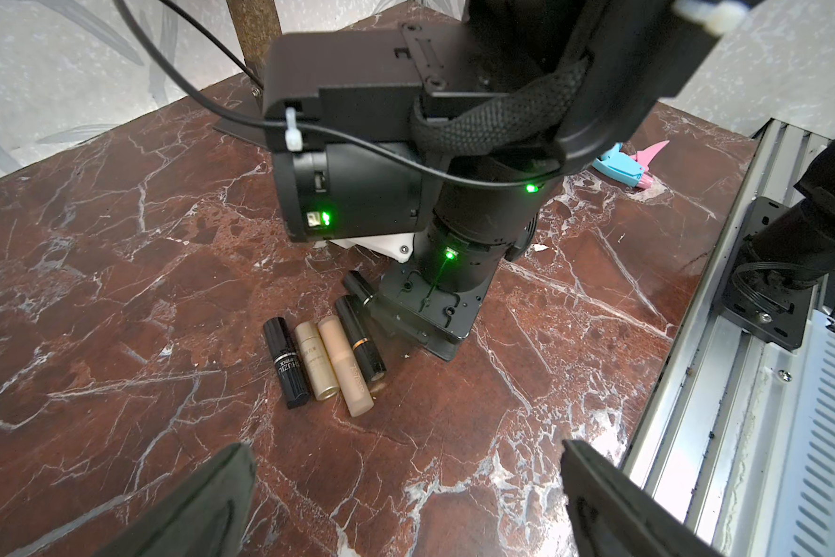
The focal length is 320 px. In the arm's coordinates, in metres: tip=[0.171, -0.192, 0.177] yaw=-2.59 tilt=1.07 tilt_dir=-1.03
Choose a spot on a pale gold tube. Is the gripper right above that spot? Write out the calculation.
Pale gold tube: at (317, 363)
Where the gripper would land: (399, 488)
Offset right in the image ~ -0.070 m
Offset up in the image ~ 0.082 m
Image right, in the arm's axes = (cos(yaw), sin(yaw)) = (cos(-2.59), sin(-2.59)) = (-0.852, -0.524)
Image up, in the arm's axes = (-sin(yaw), cos(yaw)) = (0.524, -0.852)
Move = offset right * image right + offset up * image up = -0.070 * (-0.852, -0.524) + 0.082 * (0.524, -0.852) = (0.103, -0.033) m
New position = tip + move = (0.171, -0.192) + (0.103, -0.033) = (0.274, -0.225) m
Length of the move = sqrt(0.103**2 + (-0.033)**2) = 0.108 m
Lined up (within 0.02 m)? 0.108 >= 0.02, so no
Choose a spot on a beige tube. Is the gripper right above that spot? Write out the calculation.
Beige tube: at (355, 391)
Where the gripper would land: (399, 488)
Offset right in the image ~ -0.037 m
Offset up in the image ~ 0.062 m
Image right, in the arm's axes = (cos(yaw), sin(yaw)) = (cos(-2.59), sin(-2.59)) = (-0.852, -0.524)
Image up, in the arm's axes = (-sin(yaw), cos(yaw)) = (0.524, -0.852)
Move = offset right * image right + offset up * image up = -0.037 * (-0.852, -0.524) + 0.062 * (0.524, -0.852) = (0.064, -0.033) m
New position = tip + move = (0.171, -0.192) + (0.064, -0.033) = (0.235, -0.225) m
Length of the move = sqrt(0.064**2 + (-0.033)**2) = 0.072 m
Lined up (within 0.02 m)? 0.072 >= 0.02, so no
